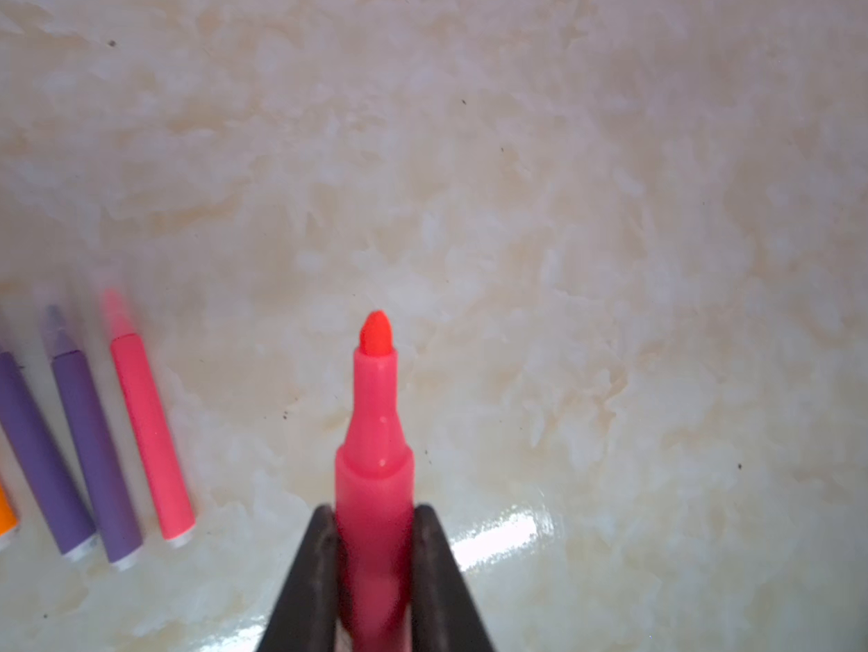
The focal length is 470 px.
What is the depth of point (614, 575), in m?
0.277
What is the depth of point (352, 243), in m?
0.279
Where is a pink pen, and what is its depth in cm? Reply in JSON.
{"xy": [168, 490], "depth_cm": 22.8}
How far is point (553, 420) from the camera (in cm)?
28.6
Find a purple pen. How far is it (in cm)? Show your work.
Position in the image: (103, 476)
Edges: (45, 286), (130, 565)
Apparent size = sqrt((130 - 45)**2 + (565 - 286)**2) = 292 px
Actual size ~ 13.5 cm
Depth = focal length * actual size / apparent size = 470 * 13.5 / 292 = 21.7 cm
